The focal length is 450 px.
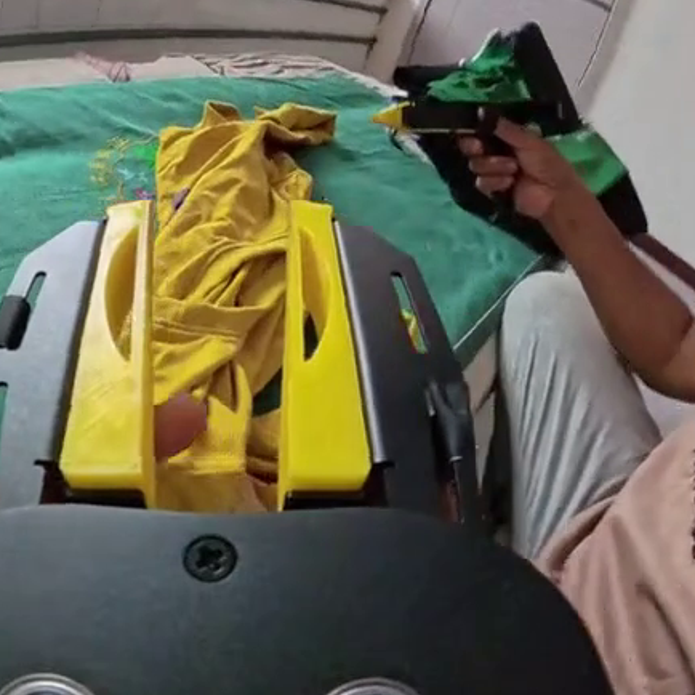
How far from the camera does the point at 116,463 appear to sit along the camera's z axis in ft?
0.21

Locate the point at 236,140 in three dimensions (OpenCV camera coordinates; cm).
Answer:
(-14.6, -28.0, 55.7)

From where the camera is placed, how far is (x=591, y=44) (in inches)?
76.63

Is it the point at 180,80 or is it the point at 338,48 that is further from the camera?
the point at 338,48

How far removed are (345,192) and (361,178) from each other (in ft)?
0.25

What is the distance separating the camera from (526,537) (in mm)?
482

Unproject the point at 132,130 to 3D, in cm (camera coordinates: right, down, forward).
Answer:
(-32.5, -32.5, 57.9)

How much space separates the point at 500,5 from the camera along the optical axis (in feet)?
6.71

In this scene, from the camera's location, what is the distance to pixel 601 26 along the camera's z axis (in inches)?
73.62

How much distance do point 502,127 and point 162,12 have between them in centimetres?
154.1

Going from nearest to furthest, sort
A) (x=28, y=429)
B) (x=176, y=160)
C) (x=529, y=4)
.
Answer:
(x=28, y=429), (x=176, y=160), (x=529, y=4)

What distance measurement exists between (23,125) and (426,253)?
625 millimetres

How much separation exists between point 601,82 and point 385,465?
9.093ft

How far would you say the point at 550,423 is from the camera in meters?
0.50

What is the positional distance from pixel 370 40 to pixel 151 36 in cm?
170.0

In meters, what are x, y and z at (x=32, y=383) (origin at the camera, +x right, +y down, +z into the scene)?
(-0.055, 0.010, 0.069)

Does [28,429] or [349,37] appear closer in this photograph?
[28,429]

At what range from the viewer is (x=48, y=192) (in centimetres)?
42.8

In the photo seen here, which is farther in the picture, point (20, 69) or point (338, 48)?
point (338, 48)

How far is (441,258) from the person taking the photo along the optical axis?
0.64 m

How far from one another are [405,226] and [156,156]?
1.277 feet

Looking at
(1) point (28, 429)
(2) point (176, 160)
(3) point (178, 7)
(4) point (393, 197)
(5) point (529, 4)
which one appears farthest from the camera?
(5) point (529, 4)

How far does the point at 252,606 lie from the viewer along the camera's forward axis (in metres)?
0.05
